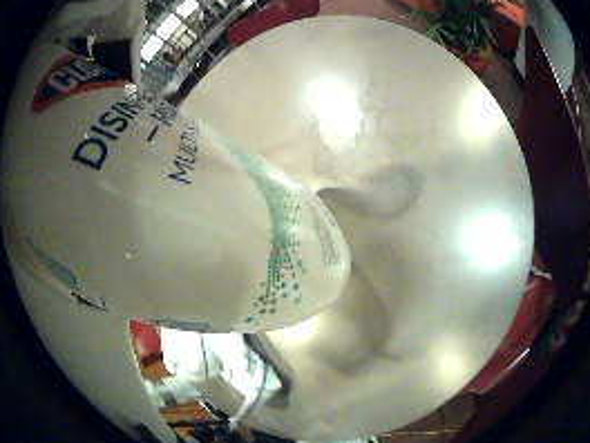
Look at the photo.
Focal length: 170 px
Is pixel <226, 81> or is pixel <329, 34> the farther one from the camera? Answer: pixel <226, 81>
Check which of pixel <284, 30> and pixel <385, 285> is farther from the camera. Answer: pixel <284, 30>
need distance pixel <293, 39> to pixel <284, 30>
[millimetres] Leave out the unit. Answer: 94
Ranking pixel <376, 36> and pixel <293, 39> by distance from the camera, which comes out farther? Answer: pixel <293, 39>
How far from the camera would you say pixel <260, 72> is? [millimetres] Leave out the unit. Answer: 246
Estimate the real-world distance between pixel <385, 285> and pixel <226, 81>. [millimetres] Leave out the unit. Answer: 510
